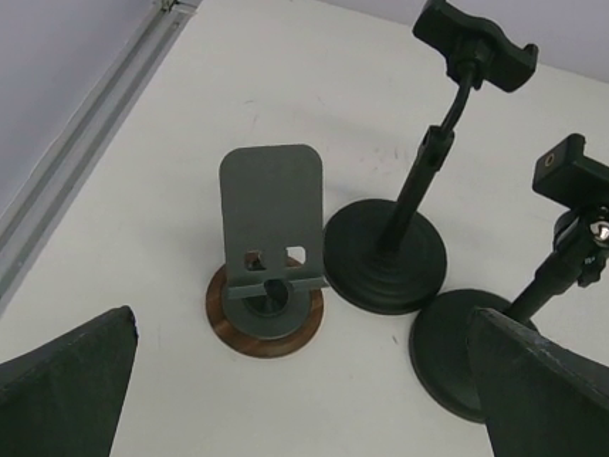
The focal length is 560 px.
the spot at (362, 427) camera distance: 399 mm
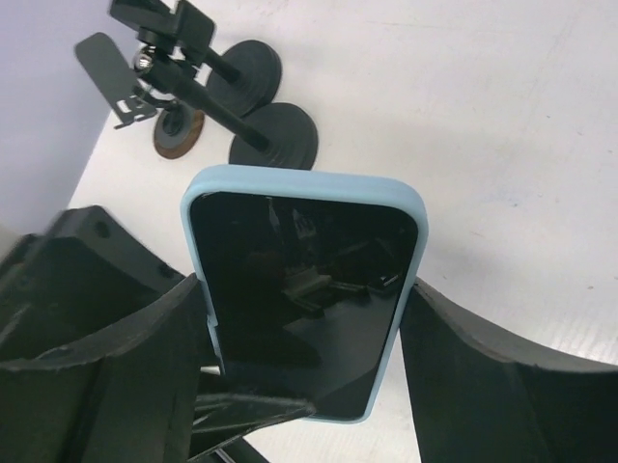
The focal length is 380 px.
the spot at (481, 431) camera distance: 75 mm
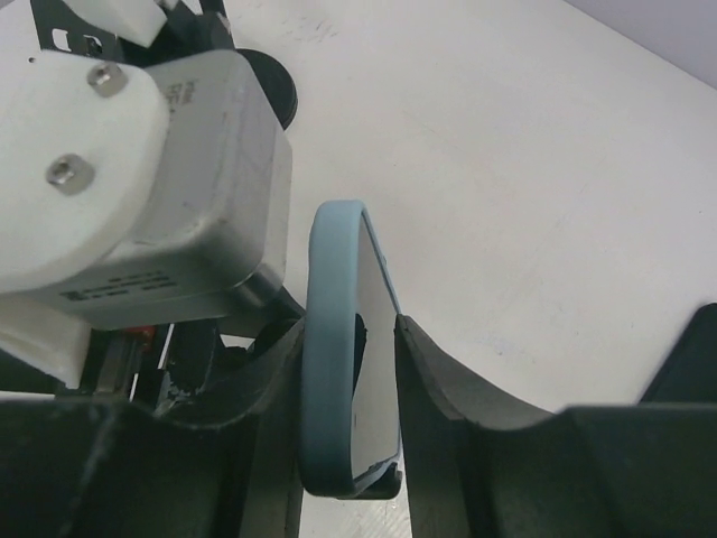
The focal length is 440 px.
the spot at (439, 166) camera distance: 423 mm
